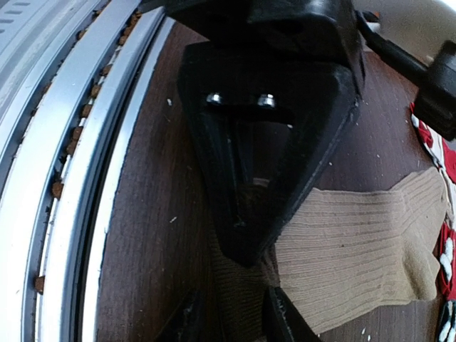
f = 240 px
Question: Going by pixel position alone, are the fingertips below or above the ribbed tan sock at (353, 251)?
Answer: below

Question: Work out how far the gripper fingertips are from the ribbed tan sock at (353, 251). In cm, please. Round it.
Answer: 8

